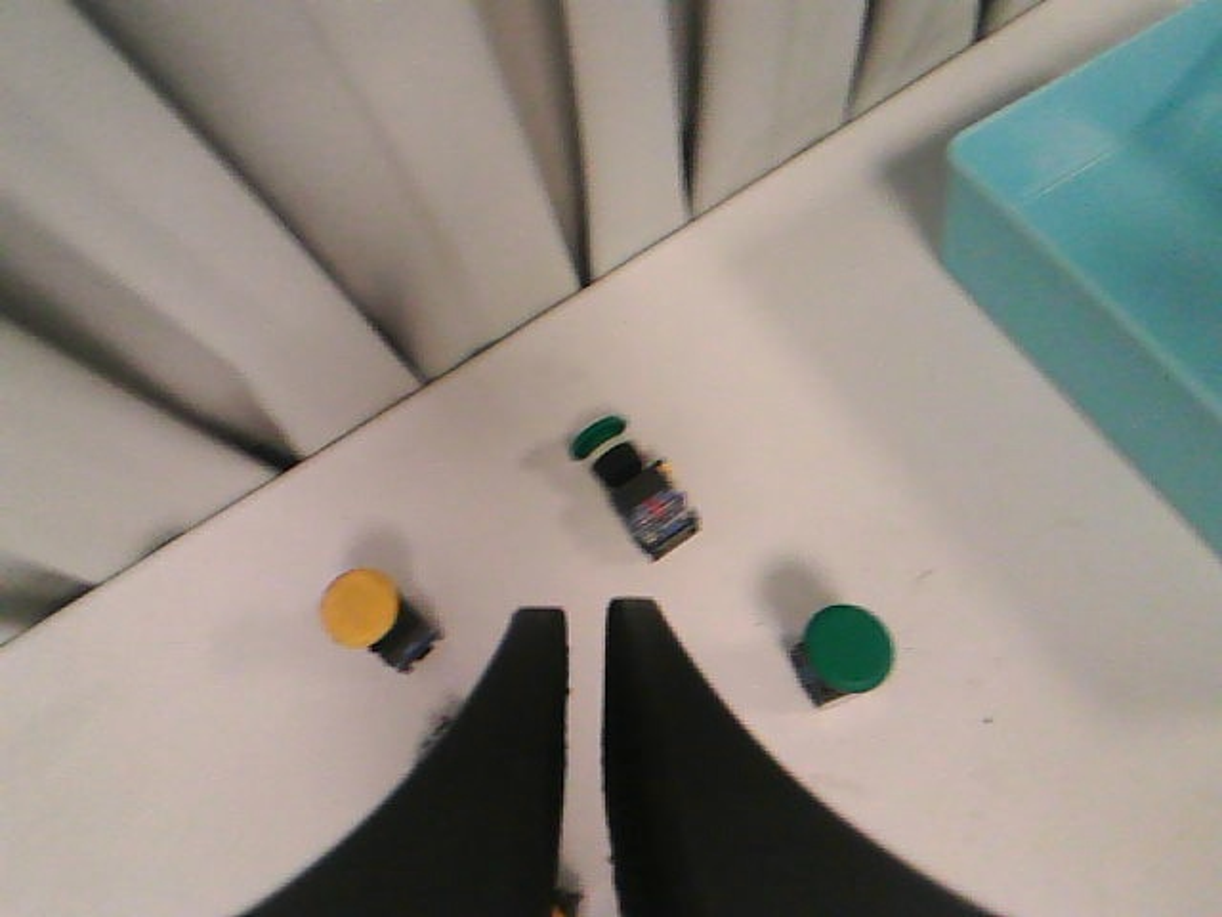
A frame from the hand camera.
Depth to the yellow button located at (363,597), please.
Looks like 45 centimetres.
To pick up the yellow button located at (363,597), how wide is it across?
Probably around 4 centimetres.
